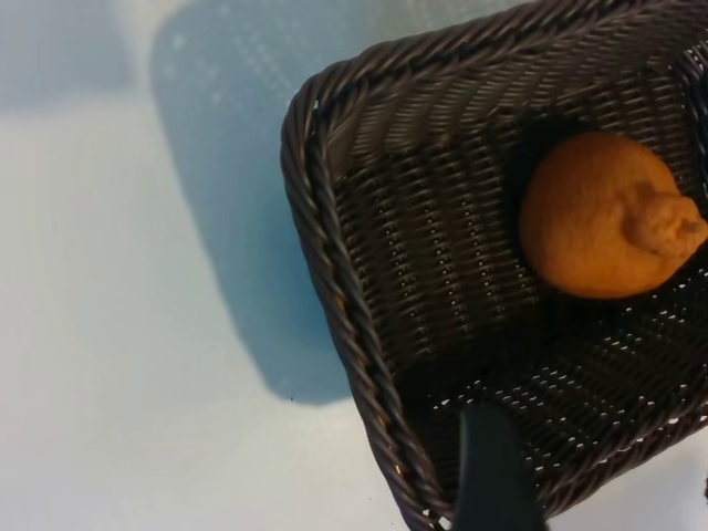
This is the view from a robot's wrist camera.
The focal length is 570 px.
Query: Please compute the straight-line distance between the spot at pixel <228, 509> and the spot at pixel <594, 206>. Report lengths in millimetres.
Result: 264
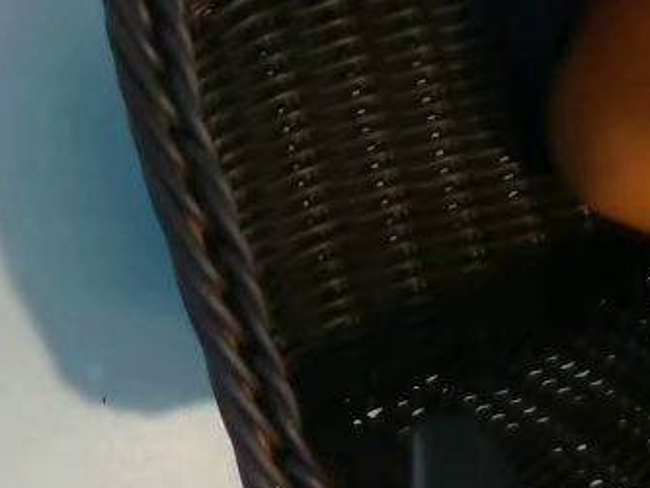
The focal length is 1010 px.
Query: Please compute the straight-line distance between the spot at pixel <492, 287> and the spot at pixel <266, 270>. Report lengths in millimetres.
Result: 86
